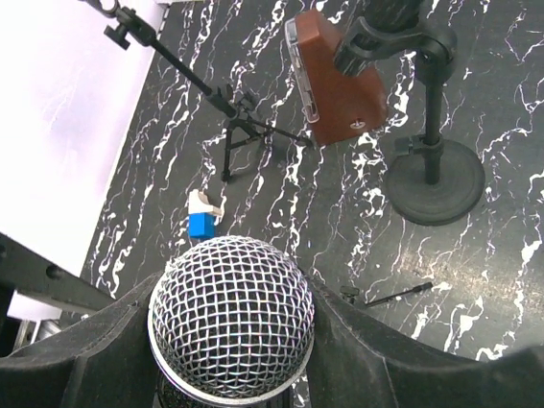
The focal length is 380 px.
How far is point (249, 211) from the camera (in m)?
0.622
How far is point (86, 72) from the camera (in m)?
0.742
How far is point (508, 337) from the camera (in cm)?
42.9
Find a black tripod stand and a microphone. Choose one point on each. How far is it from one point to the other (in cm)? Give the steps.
Black tripod stand: at (238, 112), depth ≈ 54.5 cm
Microphone: at (231, 314), depth ≈ 10.8 cm
Offset in the image plane ≈ 19.9 cm
Depth offset = 54.5 - 10.8 = 43.7 cm
Distance = √(offset in the image plane² + depth offset²) = √(19.9² + 43.7²) = 48.0 cm
